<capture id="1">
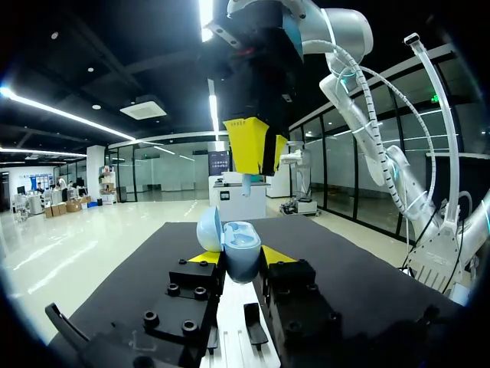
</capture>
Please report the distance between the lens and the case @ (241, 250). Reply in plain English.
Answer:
I'd say 0.10 metres.
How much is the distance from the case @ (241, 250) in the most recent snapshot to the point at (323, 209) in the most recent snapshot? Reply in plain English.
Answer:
Roughly 3.78 metres.
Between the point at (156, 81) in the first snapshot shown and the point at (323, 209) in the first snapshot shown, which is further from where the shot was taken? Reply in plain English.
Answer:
My answer is the point at (323, 209) in the first snapshot shown.
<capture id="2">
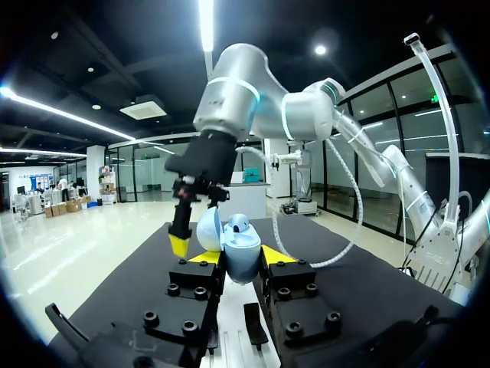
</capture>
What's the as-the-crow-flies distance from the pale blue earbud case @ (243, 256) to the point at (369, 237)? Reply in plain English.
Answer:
My estimate is 2.41 metres.
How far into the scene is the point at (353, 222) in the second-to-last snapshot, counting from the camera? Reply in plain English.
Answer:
Around 2.37 metres.
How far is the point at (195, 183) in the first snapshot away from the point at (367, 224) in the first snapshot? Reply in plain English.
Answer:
They're about 4.76 metres apart.
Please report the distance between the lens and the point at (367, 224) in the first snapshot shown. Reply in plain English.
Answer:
It's 2.06 metres away.
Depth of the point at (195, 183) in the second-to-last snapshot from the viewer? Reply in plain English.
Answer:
Close to 5.04 metres.
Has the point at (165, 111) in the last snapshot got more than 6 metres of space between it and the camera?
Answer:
No.
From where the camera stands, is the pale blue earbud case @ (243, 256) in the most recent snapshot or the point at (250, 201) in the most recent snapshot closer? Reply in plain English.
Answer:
The pale blue earbud case @ (243, 256) in the most recent snapshot is nearer.
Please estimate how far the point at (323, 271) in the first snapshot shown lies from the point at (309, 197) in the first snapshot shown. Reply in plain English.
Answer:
Around 3.13 metres.
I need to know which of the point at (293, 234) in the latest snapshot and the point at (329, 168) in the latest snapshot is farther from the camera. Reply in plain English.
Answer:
The point at (329, 168) in the latest snapshot lies farther out.
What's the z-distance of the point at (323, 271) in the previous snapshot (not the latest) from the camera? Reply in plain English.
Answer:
Maybe 0.30 metres.
